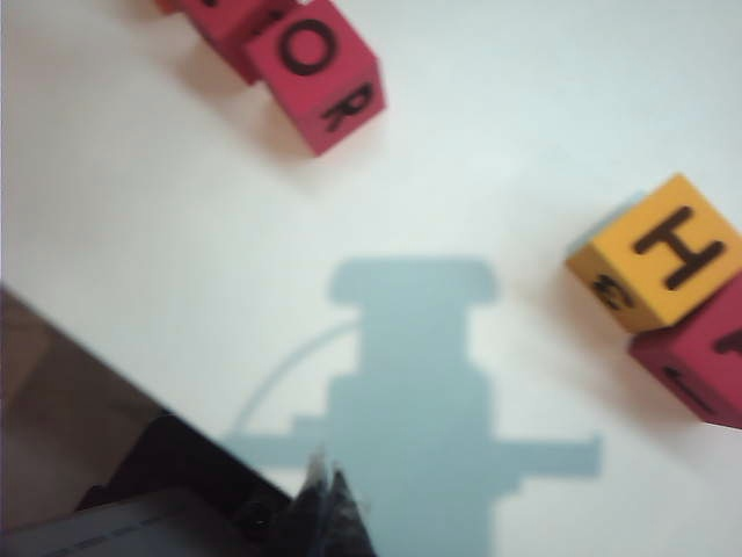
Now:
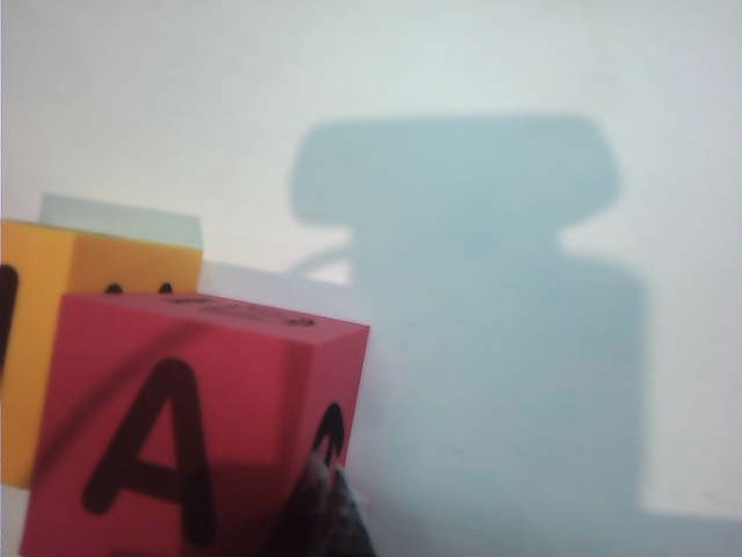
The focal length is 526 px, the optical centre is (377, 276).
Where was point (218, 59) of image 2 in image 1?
[590, 82]
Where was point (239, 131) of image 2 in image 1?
[592, 118]
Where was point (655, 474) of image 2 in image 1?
out of view
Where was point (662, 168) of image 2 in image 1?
out of view
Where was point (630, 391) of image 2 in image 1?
out of view
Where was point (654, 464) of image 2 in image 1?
out of view
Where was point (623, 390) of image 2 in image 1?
out of view
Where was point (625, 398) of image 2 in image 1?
out of view
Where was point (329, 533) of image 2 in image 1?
on the gripper
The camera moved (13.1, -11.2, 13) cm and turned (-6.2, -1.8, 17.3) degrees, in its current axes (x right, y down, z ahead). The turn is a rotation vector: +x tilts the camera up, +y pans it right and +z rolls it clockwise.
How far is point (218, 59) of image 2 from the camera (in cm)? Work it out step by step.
Same point in image 1: (590, 82)
Lens distortion: small
Without the rotation = (590, 82) rotated by (6.2, 1.8, -17.3) degrees = (540, -50)
Disparity in x = 540 − 218 = 322 px
Pixels from centre = 540 − 377 = 163 px
Depth = (focal length × move right − pixels from centre × move ahead) ÷ disparity = (526 × 13.1 − 163 × 13) ÷ 322 = (6890.6 − 2119) ÷ 322 = 4771.6 ÷ 322 = 14.8 cm
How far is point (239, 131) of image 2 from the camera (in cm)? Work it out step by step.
Same point in image 1: (592, 118)
Lens distortion: small
Without the rotation = (592, 118) rotated by (6.2, 1.8, -17.3) degrees = (553, -12)
Disparity in x = 553 − 239 = 314 px
Pixels from centre = 553 − 377 = 176 px
Depth = (focal length × move right − pixels from centre × move ahead) ÷ disparity = (526 × 13.1 − 176 × 13) ÷ 314 = (6890.6 − 2288) ÷ 314 = 4602.6 ÷ 314 = 14.7 cm
